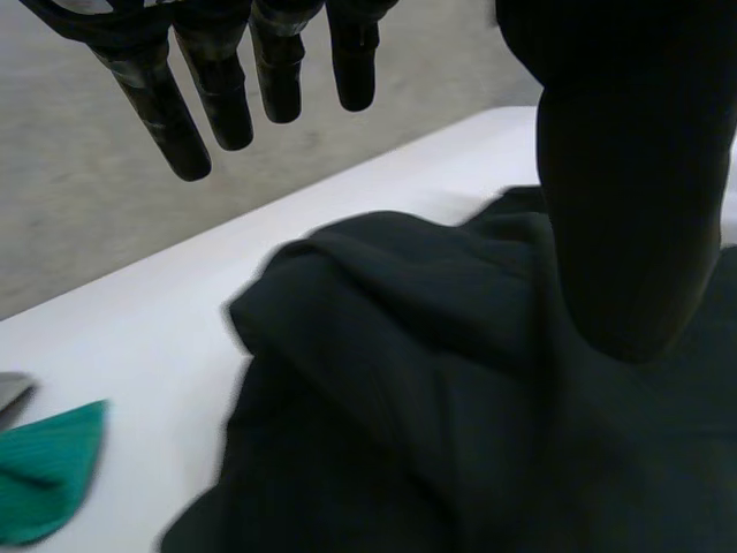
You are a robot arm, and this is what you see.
Operator: Pixel [54, 385] closer than 100 cm to the lens? (yes/no)
Robot: Yes.
Operator: Pixel [340, 153] closer than 60 cm to the lens? (yes/no)
Robot: No.
Operator: Pixel [124, 398] closer than 20 cm to the lens? (yes/no)
Robot: No.
Operator: Pixel [212, 333] closer than 90 cm to the lens? (yes/no)
Robot: Yes.
Operator: Pixel [78, 427] closer than 50 cm to the lens? (yes/no)
Robot: Yes.
Operator: Pixel [204, 292] closer than 30 cm to the lens? (yes/no)
Robot: No.
